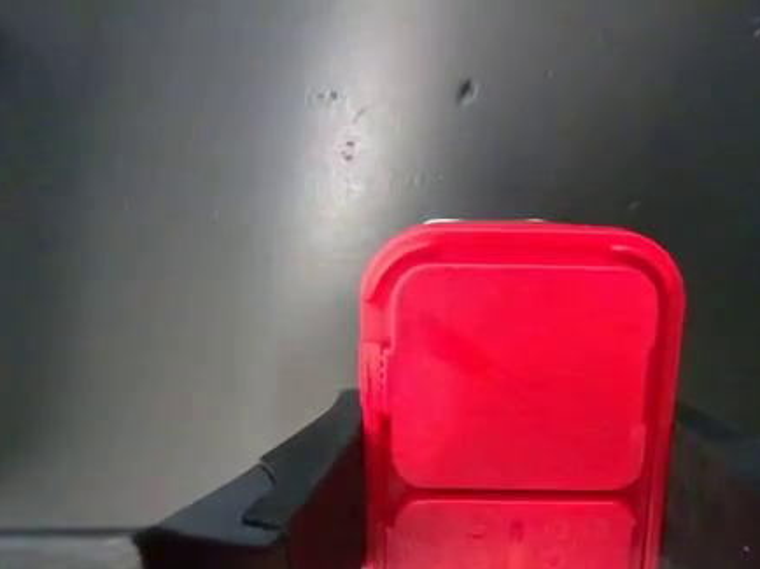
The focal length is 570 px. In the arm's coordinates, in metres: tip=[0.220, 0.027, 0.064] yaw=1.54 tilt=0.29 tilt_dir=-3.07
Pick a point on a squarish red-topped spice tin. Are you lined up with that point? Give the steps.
Squarish red-topped spice tin: pixel (519, 375)
Spot straight below the gripper: (502, 419)
Offset right in the picture ≈ 0.001 m
Offset up in the picture ≈ 0.013 m
Picture right, in the arm's axes = (cos(yaw), sin(yaw)) = (cos(1.54), sin(1.54)) = (0.031, 1.000)
Picture up, in the arm's axes = (-sin(yaw), cos(yaw)) = (-1.000, 0.031)
Move = offset right × picture right + offset up × picture up = 0.001 × (0.031, 1.000) + 0.013 × (-1.000, 0.031) = (-0.013, 0.001) m
Target = tip + move = (0.220, 0.027) + (-0.013, 0.001) = (0.207, 0.028) m
Distance to move = √((-0.013)² + 0.001²) = 0.013 m
Lined up (within 0.02 m)? 0.013 < 0.02, so yes
